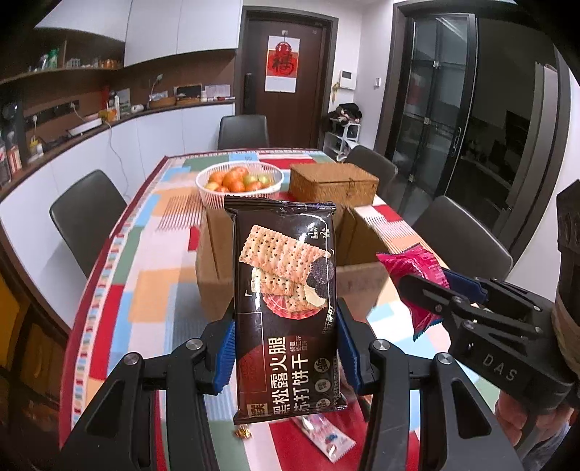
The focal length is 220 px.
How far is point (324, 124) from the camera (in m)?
2.124
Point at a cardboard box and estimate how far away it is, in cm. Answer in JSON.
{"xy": [361, 277], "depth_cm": 24.2}
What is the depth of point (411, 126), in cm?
141.9
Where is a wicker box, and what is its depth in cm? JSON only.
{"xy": [345, 183], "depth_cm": 59.2}
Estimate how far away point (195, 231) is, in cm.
51.0
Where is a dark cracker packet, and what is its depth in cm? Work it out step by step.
Location: (285, 282)
Endpoints: (234, 309), (335, 305)
Apparent size = sqrt((335 - 234)^2 + (309 - 305)^2) = 101 px
True size: about 4.8 cm
Depth = focal length * true size / apparent size = 220 * 4.8 / 101 = 10.5 cm
